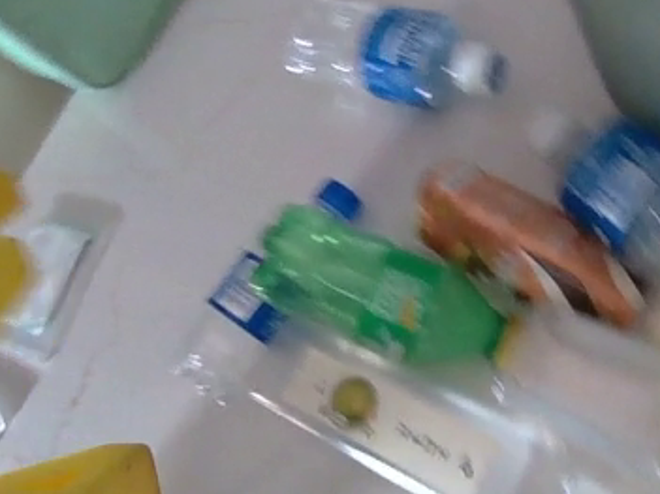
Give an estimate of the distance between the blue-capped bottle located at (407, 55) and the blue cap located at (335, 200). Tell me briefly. approx 0.10 m
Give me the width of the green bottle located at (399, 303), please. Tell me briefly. Maybe 0.05 m.
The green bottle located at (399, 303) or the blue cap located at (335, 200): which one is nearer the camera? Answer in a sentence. The nearer one is the green bottle.
